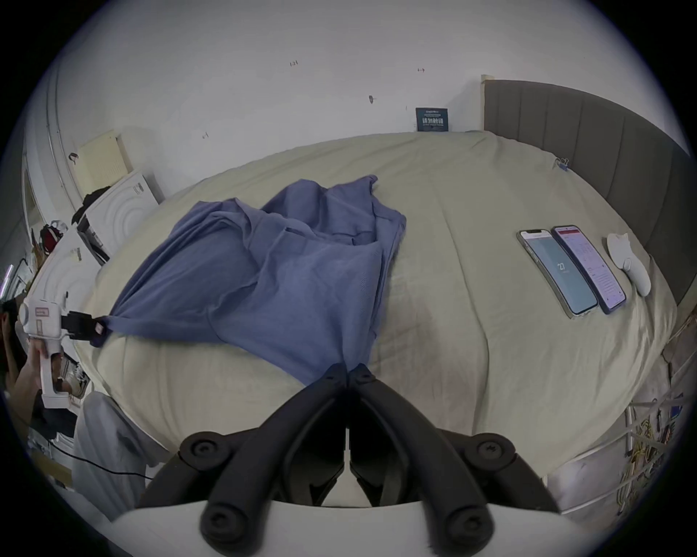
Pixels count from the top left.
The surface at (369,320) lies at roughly 16.5cm from the camera.
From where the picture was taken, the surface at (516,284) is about 17.9cm away.
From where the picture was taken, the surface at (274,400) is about 14.9cm away.
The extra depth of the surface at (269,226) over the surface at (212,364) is 6.8cm.
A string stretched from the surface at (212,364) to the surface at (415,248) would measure 26.6cm.
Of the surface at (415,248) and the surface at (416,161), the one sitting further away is the surface at (416,161).
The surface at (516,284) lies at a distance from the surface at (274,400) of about 26.8cm.
